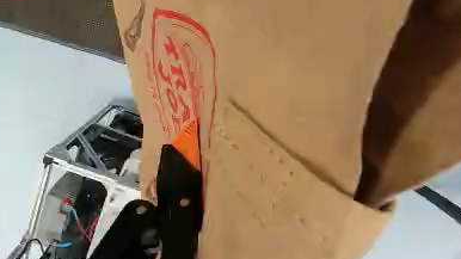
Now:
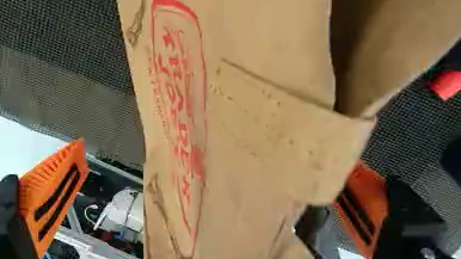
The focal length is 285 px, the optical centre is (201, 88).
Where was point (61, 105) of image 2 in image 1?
[96, 24]
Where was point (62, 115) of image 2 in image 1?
[96, 32]
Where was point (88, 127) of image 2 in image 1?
[117, 40]
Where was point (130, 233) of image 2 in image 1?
hidden
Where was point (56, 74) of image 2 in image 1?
out of view
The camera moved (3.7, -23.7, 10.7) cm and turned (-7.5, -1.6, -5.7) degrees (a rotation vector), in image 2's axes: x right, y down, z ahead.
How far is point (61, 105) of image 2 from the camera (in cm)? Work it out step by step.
Match in image 1: (96, 24)
Lens distortion: small
Corrected for the turn = (96, 24) rotated by (7.5, 1.6, 5.7) degrees = (110, -26)
Parallax in y = -26 - 105 = -131 px
Pixels from centre = -26 - 88 = -114 px
Depth = (focal length × move down - pixels from centre × move ahead) / parallax = (285 × (-23.7) - (-114) × 10.7) / (-131) = (-6754.5 - (-1219.8)) / (-131) = -5534.7 / (-131) = 42.2 cm
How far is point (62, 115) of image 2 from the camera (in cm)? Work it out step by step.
Match in image 1: (96, 32)
Lens distortion: small
Corrected for the turn = (96, 32) rotated by (7.5, 1.6, 5.7) degrees = (109, -17)
Parallax in y = -17 - 115 = -132 px
Pixels from centre = -17 - 88 = -105 px
Depth = (focal length × move down - pixels from centre × move ahead) / parallax = (285 × (-23.7) - (-105) × 10.7) / (-132) = (-6754.5 - (-1123.5)) / (-132) = -5631 / (-132) = 42.7 cm
